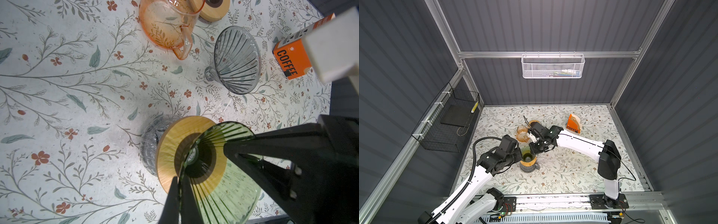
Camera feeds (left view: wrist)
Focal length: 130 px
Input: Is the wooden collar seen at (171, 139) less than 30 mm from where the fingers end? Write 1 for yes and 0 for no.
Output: 0
